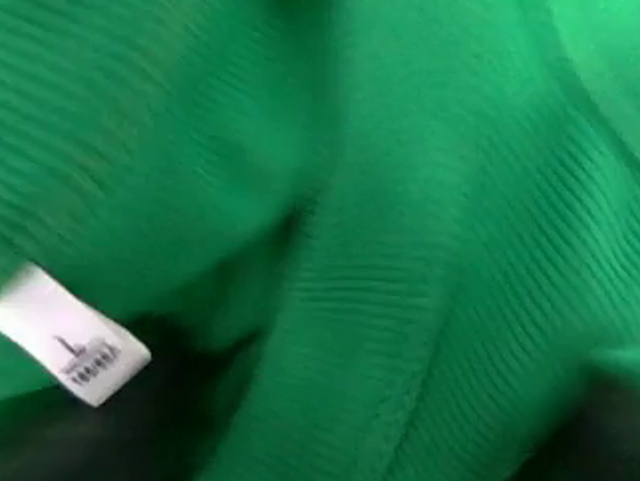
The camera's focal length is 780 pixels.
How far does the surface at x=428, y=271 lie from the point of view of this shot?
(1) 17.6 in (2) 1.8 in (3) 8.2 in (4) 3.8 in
4

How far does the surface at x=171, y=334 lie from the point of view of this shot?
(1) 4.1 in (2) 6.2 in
1

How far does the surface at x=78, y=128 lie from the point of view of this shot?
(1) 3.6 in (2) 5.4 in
1

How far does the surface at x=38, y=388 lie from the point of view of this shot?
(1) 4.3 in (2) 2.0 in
1

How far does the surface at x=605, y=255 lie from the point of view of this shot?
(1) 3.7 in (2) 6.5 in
1

